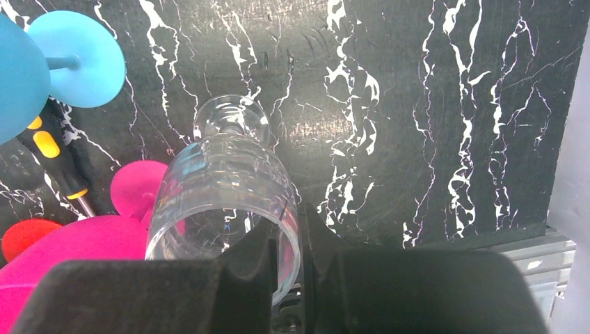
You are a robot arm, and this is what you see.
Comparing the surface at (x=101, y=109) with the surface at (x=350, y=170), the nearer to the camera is the surface at (x=101, y=109).
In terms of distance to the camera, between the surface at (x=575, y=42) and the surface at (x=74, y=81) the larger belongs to the surface at (x=575, y=42).
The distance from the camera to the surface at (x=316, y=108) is 28.6 cm.
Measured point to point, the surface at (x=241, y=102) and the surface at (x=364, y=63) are 11.8 cm apart.
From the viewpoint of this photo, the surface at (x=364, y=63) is 27.6 cm away.
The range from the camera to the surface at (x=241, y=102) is 27.4 cm.
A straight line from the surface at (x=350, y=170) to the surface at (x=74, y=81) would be 26.0 cm long.
